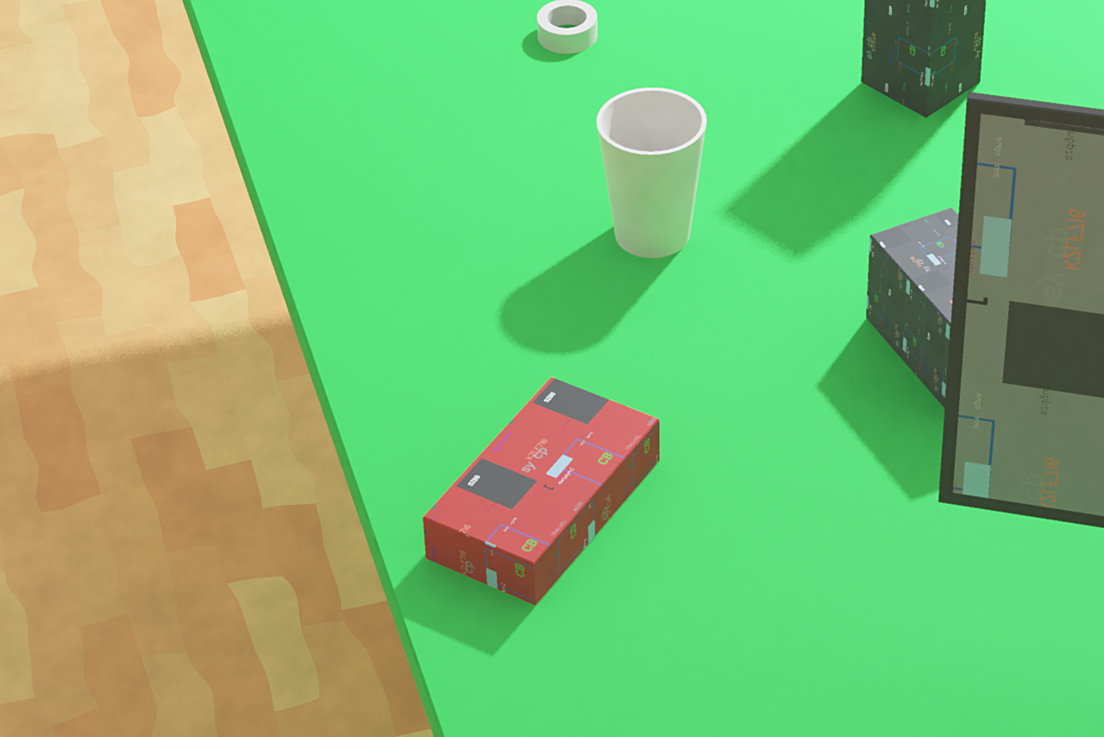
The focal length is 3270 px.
Report the depth value at the spot at (x=600, y=139). Spell it out. -> two hundred thirty-eight centimetres
Which has more distance from the camera: the spot at (x=950, y=154) or the spot at (x=1032, y=696)? -> the spot at (x=950, y=154)
Determine whether the spot at (x=969, y=730) or the spot at (x=942, y=28) is closer to the camera. -> the spot at (x=969, y=730)
Could you check if the cup at (x=651, y=167) is closer to the camera than 100 centimetres? -> no
